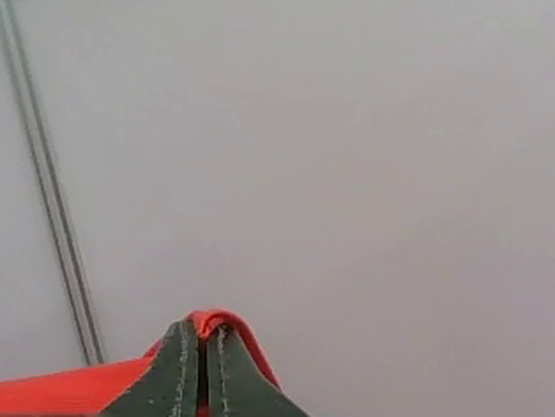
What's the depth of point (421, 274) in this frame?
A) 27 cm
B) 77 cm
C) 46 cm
B)
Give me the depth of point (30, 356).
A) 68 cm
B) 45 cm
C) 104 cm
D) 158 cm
C)
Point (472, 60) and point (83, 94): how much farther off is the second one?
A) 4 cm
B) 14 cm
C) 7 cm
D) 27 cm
D)
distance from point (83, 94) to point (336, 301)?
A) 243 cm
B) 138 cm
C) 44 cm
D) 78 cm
C)
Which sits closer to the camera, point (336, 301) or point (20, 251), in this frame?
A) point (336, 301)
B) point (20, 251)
A)
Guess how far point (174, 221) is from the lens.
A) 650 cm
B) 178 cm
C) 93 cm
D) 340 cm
C)
